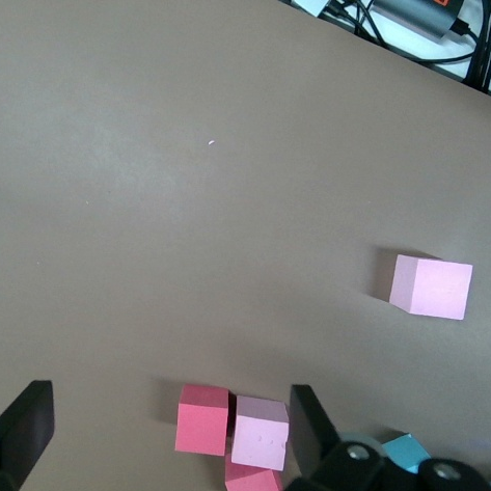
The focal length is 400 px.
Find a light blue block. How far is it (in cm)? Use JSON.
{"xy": [405, 451], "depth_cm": 49.1}
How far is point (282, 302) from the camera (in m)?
0.522
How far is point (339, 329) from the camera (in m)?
0.518
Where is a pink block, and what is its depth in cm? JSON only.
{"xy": [205, 404], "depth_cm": 48.3}
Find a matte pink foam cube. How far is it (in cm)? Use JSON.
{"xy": [430, 288], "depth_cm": 44.7}
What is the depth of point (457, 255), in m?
0.500
